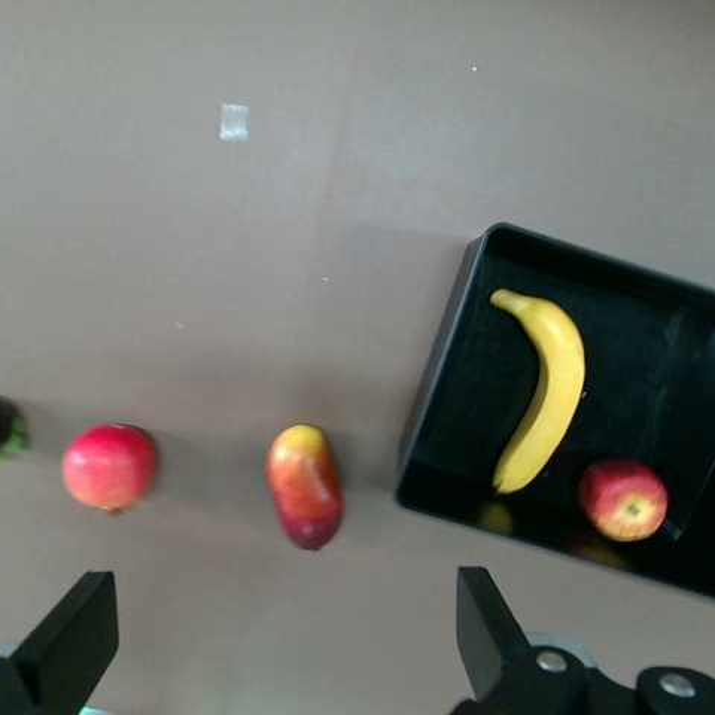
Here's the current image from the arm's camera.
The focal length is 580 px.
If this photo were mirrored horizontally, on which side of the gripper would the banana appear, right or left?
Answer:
left
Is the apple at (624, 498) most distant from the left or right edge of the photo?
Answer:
left
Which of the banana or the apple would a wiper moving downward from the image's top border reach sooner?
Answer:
the banana
